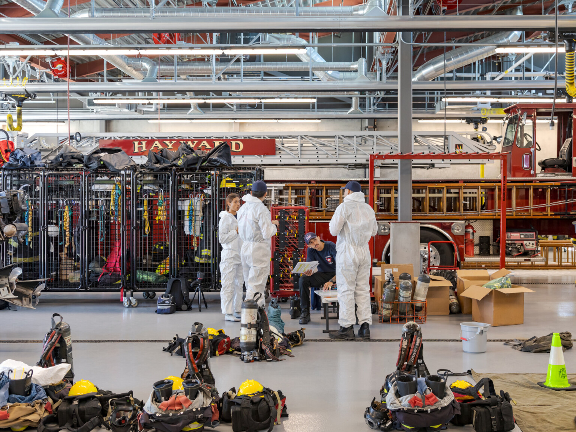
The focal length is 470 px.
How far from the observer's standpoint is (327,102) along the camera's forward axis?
1855 cm

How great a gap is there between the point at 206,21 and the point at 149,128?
48.0 ft

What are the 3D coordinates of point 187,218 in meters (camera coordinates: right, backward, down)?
(-1.80, -8.43, 0.04)

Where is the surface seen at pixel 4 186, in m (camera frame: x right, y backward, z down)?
(-5.03, -8.34, -0.52)

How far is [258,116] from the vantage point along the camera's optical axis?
648 inches

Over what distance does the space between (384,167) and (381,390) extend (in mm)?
8827

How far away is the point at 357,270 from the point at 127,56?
9.91m

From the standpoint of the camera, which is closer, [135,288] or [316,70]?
[135,288]

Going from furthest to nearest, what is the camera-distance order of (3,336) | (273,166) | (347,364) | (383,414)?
(273,166), (3,336), (347,364), (383,414)

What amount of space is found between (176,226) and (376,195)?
17.7 feet

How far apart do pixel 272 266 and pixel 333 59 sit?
12.6m

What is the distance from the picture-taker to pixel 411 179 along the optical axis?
938 centimetres

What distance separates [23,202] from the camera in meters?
6.00

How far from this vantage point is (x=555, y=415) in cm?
369

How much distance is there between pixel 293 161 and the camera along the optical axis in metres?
11.3

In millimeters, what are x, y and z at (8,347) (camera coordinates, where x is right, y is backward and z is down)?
(-3441, -5781, 1611)

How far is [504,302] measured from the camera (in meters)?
6.86

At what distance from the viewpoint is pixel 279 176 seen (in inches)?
622

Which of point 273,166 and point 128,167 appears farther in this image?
point 273,166

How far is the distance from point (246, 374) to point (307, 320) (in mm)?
2366

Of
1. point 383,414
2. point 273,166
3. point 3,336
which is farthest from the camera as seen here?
point 273,166

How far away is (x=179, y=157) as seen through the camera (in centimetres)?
834
